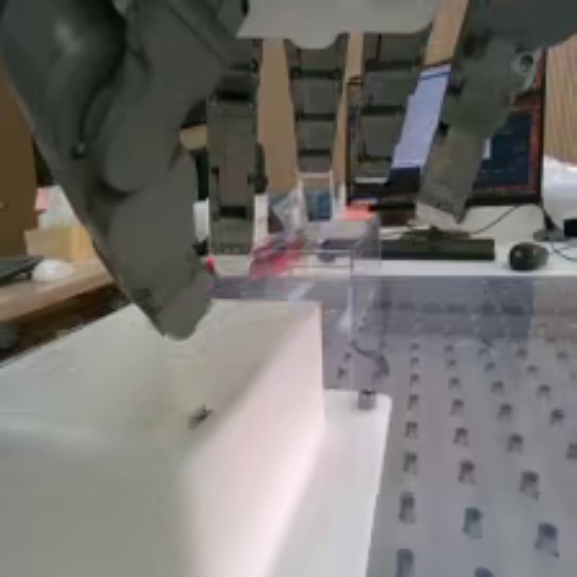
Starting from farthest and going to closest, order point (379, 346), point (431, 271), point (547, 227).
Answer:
point (547, 227) > point (431, 271) > point (379, 346)

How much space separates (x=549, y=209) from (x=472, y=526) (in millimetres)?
1099

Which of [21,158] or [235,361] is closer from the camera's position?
[235,361]

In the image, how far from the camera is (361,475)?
15.3 cm

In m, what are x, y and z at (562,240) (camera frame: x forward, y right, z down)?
(0.925, 0.715, -0.093)

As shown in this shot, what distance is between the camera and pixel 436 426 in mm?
188

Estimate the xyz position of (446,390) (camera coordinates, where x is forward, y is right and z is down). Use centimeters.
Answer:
(21.9, 9.6, 4.8)

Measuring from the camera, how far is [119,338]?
0.160 meters

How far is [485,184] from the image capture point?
38.32 inches

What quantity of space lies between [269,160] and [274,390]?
2906mm

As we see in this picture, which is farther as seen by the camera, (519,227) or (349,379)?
(519,227)

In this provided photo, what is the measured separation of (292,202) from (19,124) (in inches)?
121.93

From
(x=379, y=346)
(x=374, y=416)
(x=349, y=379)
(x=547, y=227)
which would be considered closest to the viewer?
(x=374, y=416)

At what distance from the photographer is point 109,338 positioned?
16.1cm

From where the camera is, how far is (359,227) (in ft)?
1.552

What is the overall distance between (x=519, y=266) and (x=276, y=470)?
751 mm

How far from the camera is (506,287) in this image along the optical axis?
40.0cm

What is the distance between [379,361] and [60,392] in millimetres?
203

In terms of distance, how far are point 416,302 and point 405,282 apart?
79 millimetres

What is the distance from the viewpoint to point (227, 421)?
0.100m

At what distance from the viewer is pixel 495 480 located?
0.152 meters

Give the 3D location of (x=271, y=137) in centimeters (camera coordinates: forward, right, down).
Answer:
(287.7, -16.7, -91.9)

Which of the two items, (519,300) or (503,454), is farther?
(519,300)
